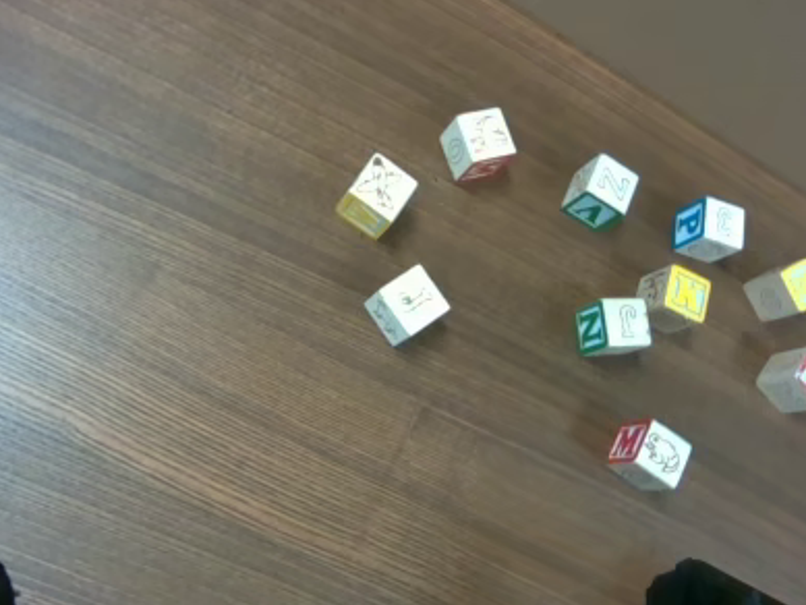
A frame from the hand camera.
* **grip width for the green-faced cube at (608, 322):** 39mm
